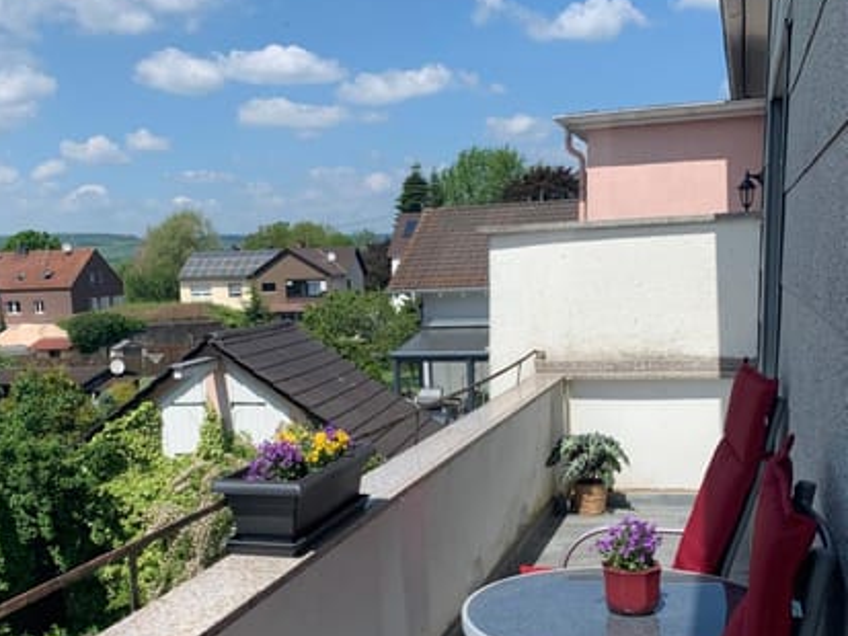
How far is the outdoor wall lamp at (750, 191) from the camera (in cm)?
745.3
